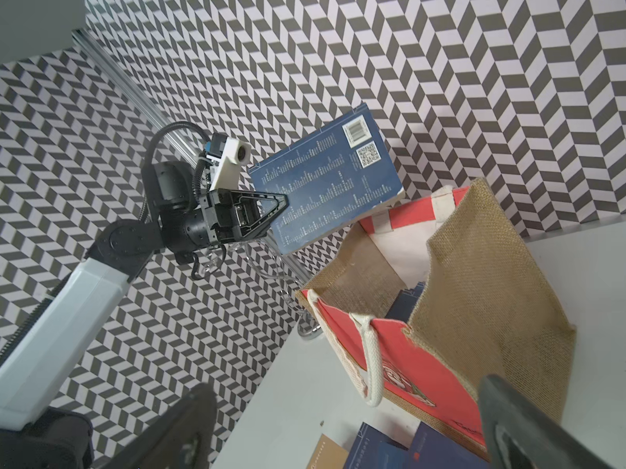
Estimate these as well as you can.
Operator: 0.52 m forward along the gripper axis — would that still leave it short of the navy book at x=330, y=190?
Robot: no
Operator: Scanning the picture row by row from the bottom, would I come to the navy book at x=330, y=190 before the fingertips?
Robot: no
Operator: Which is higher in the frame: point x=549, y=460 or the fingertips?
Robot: the fingertips
